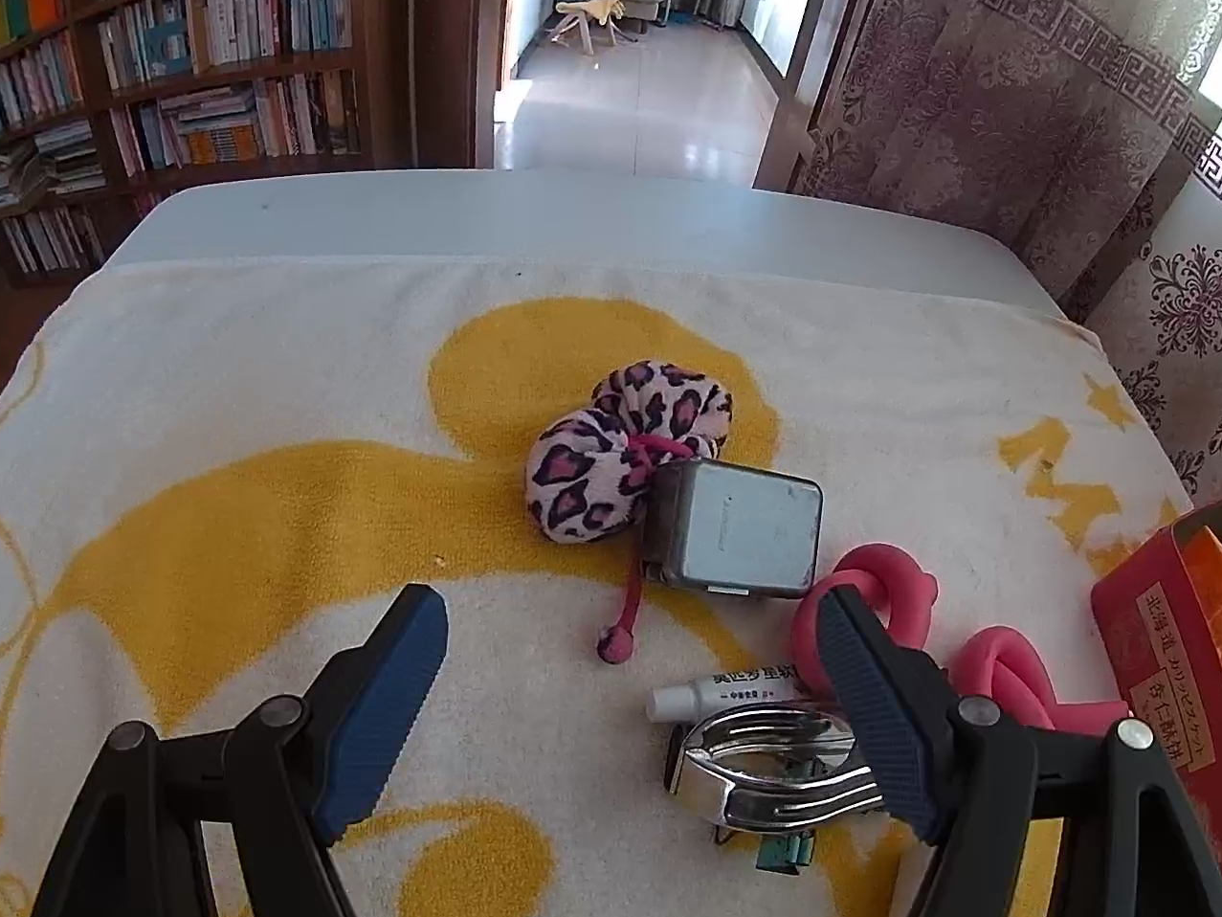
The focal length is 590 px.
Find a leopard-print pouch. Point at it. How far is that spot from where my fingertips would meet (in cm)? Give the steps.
Where the fingertips would meet: pixel (628, 585), depth ≈ 13.1 cm
Leopard-print pouch: pixel (622, 450), depth ≈ 20.1 cm
Forward = object depth - fingertip depth = 20.1 - 13.1 = 7.0 cm
Right of the fingertips ≈ -0.2 cm
Down from the fingertips ≈ -2.9 cm
Total distance = sqrt(forward^2 + right^2 + down^2) = sqrt(7.0^2 + (-0.2)^2 + (-2.9)^2) = 7.6 cm
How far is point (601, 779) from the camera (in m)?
0.16
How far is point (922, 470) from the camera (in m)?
0.26
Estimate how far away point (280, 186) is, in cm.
36.7
